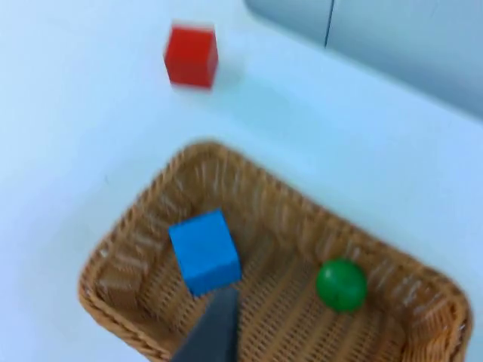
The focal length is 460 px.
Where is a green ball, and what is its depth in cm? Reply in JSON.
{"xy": [341, 284], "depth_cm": 39.2}
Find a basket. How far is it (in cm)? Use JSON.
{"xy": [113, 256], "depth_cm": 40.1}
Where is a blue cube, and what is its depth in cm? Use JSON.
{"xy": [204, 250], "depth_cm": 39.0}
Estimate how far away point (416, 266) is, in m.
0.386
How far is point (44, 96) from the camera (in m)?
0.546
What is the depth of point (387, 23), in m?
0.522
